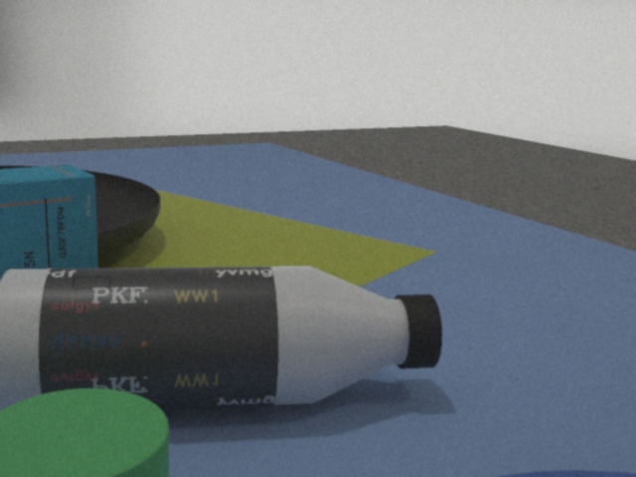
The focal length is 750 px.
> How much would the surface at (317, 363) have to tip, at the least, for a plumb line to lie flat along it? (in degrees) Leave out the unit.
0
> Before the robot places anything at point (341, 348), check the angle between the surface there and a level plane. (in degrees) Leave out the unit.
81
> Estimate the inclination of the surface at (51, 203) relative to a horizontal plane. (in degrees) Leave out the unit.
90
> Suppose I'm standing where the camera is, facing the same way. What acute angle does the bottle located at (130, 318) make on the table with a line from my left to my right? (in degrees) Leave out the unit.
10
